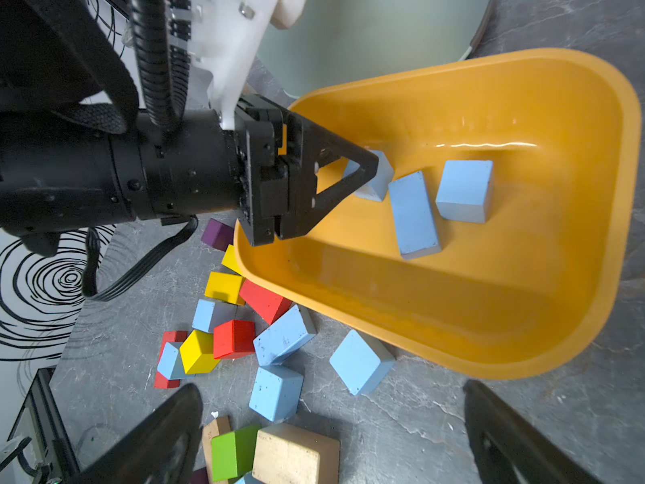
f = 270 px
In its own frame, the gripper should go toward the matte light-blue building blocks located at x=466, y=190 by 8.6 cm to the right and 3.6 cm up.
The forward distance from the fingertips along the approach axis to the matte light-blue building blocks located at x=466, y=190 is 11.0 cm.
